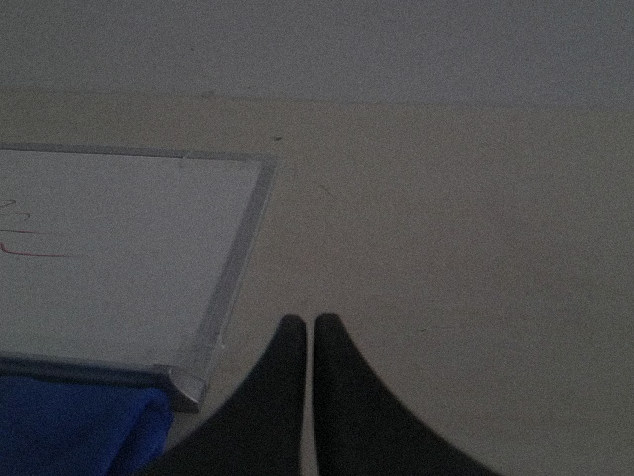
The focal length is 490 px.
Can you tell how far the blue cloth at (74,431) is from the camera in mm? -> 247 mm
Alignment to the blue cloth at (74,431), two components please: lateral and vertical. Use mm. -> left by 119 mm, down by 115 mm
